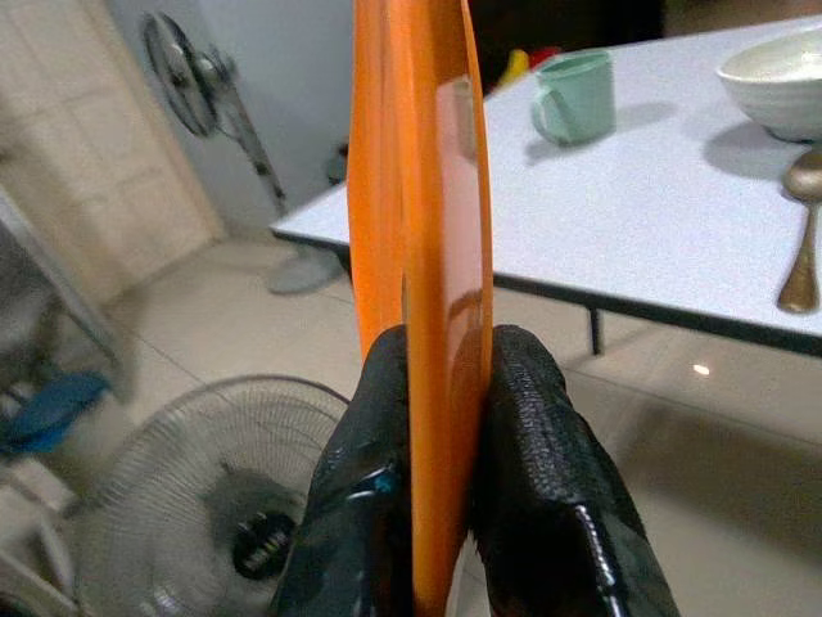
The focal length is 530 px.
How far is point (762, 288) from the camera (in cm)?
29.6
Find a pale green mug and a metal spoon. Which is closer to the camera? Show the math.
Pale green mug: pixel (574, 94), depth ≈ 53.7 cm
Metal spoon: pixel (803, 264), depth ≈ 29.8 cm
Comparison: 29.8 < 53.7
Answer: metal spoon
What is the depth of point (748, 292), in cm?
29.7
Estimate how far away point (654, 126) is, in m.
0.533
